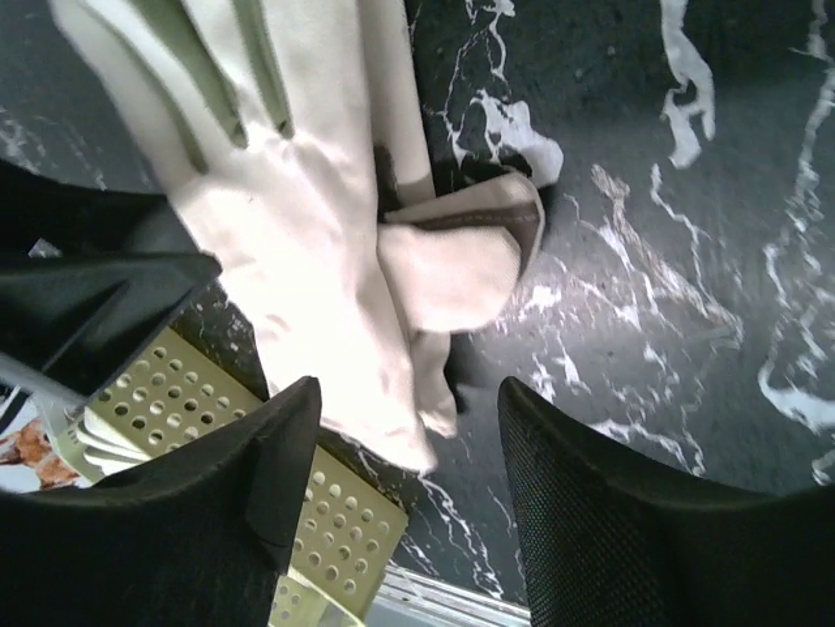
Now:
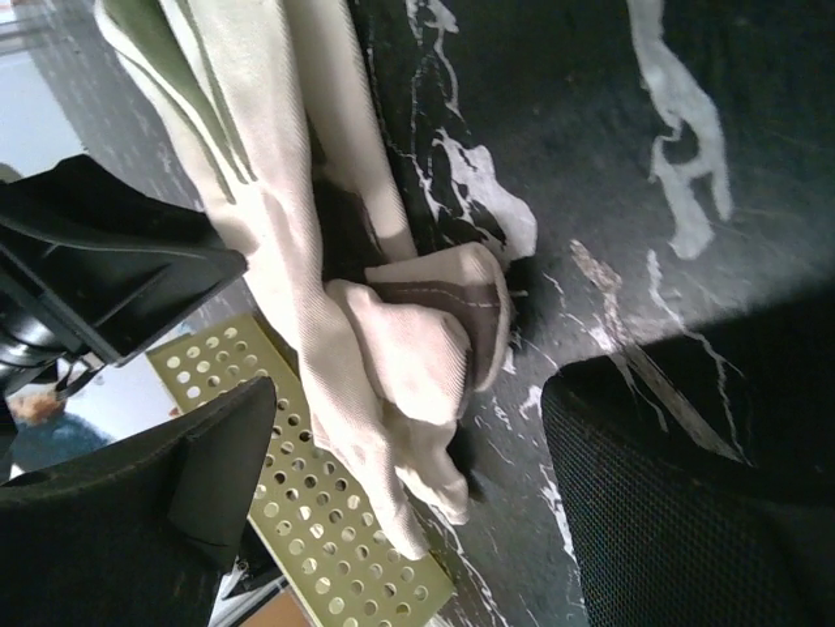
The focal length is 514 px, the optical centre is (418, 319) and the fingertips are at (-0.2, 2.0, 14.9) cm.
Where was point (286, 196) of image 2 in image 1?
[344, 147]
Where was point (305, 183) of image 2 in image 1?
[368, 134]
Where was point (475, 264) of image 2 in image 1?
[521, 187]
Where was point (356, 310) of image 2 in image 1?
[388, 248]
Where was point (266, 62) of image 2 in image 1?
[333, 26]
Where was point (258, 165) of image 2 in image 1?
[307, 120]
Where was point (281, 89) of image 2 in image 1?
[350, 50]
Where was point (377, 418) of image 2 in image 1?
[404, 344]
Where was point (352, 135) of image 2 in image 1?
[389, 96]
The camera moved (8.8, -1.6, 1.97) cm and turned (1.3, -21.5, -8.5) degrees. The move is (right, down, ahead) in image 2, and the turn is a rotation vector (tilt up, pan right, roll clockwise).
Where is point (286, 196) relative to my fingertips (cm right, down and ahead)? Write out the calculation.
In image 1: (344, 147)
Lens distortion: small
Corrected for the turn = (344, 147) rotated by (-1.3, 21.5, 8.5) degrees = (565, 161)
Disparity in x = 565 − 286 = 279 px
Pixels from centre = 565 − 418 = 147 px
Depth = (focal length × move right − pixels from centre × move ahead) ÷ disparity = (514 × 8.8 − 147 × 1.97) ÷ 279 = (4523.2 − 289.59) ÷ 279 = 4233.61 ÷ 279 = 15.2 cm
Right of the camera = (x − centre x) × depth ÷ focal length = (286 − 418) × 15.2 ÷ 514 = -3.9 cm
Down from the camera = (y − centre y) × depth ÷ focal length = (196 − 319) × 15.2 ÷ 514 = -3.6 cm
From the fingertips = (right, down, depth) − fingertips = (-3.9, -3.6, 15.2) − (-0.2, 2.0, 14.9) = (-3.7, -5.6, 0.3) cm
Between the fingers? no
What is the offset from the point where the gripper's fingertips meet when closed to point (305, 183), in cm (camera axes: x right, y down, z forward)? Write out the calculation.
In image 1: (368, 134)
Lens distortion: small
Corrected for the turn = (368, 134) rotated by (-1.3, 21.5, 8.5) degrees = (593, 148)
Disparity in x = 593 − 305 = 288 px
Pixels from centre = 593 − 418 = 175 px
Depth = (focal length × move right − pixels from centre × move ahead) ÷ disparity = (514 × 8.8 − 175 × 1.97) ÷ 288 = (4523.2 − 344.75) ÷ 288 = 4178.45 ÷ 288 = 14.5 cm
Right of the camera = (x − centre x) × depth ÷ focal length = (305 − 418) × 14.5 ÷ 514 = -3.2 cm
Down from the camera = (y − centre y) × depth ÷ focal length = (183 − 319) × 14.5 ÷ 514 = -3.8 cm
From the fingertips = (right, down, depth) − fingertips = (-3.2, -3.8, 14.5) − (-0.2, 2.0, 14.9) = (-3.0, -5.8, -0.4) cm
Between the fingers? no
